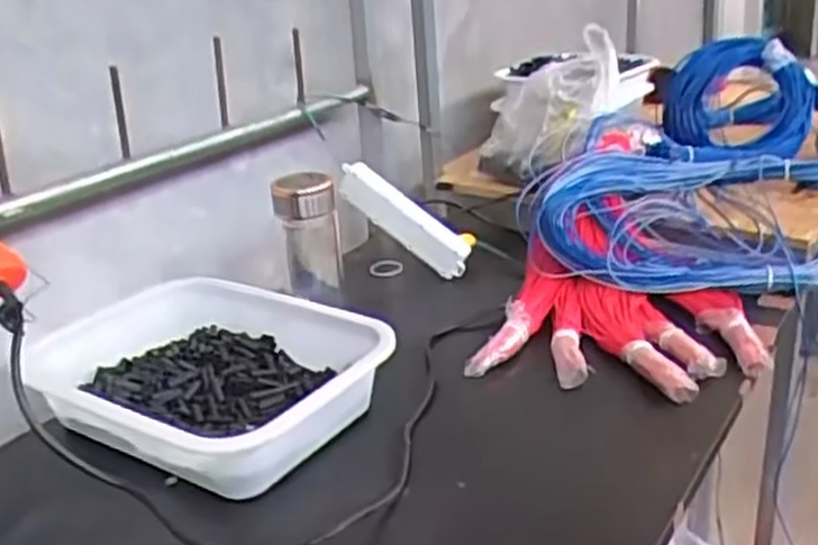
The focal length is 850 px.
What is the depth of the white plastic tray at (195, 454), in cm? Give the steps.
Opposite edges: (23, 358), (388, 358)
True span: about 35.6 cm
Span in pixels = 388 - 23 = 365 px
Depth = focal length * true span / span in pixels = 850 * 35.6 / 365 = 82.9 cm
